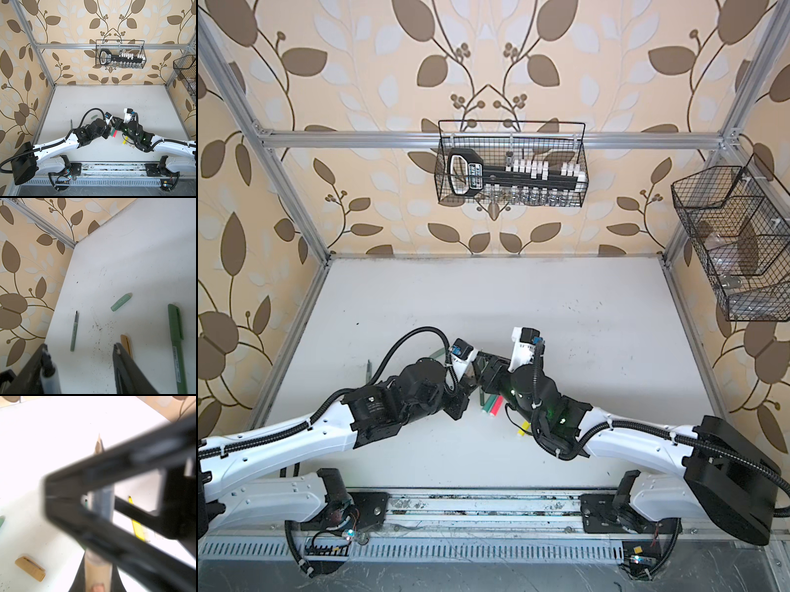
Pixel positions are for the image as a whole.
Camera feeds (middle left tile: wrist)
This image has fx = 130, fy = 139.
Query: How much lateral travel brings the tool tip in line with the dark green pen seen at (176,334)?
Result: right by 0.155m
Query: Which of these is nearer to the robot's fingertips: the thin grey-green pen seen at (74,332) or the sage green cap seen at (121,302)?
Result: the sage green cap
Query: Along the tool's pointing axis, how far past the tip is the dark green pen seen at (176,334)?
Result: 0.088m
